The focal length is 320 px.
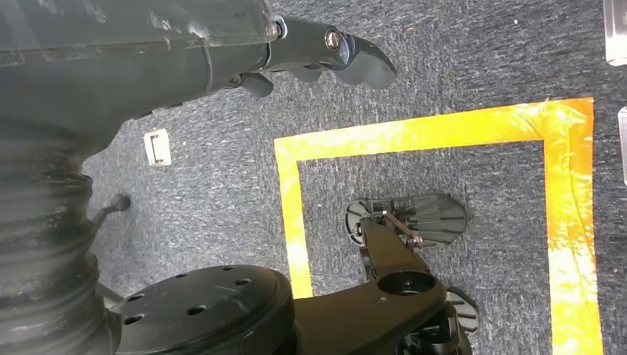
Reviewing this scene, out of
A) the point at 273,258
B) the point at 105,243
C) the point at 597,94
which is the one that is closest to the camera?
the point at 597,94

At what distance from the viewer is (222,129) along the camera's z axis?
2.938ft

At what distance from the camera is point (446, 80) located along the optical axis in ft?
1.889

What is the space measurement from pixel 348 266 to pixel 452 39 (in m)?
0.514

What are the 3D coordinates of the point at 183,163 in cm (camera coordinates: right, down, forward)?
(-41.1, -3.3, 100.6)

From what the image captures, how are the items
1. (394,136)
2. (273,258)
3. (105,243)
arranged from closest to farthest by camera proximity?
(394,136) → (273,258) → (105,243)

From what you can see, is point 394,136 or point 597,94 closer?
point 597,94

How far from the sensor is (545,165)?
51.6 centimetres

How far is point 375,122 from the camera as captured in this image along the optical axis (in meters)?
0.657

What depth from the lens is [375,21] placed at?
24.76 inches

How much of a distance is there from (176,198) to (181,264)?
22.9cm

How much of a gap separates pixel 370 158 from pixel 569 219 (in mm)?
353

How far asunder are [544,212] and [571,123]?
0.149m

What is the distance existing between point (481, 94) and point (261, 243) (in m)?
0.637

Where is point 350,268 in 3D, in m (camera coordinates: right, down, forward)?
(0.086, 0.217, 0.739)

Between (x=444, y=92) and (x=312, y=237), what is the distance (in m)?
0.438

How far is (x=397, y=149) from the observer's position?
2.100ft

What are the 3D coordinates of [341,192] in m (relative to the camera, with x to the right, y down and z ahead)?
(0.062, 0.041, 0.722)

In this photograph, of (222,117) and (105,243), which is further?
(105,243)

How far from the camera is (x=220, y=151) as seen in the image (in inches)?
35.95

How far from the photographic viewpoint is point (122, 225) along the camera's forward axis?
1248 millimetres

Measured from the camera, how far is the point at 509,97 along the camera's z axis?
52.9cm

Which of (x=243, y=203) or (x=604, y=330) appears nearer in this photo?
(x=604, y=330)
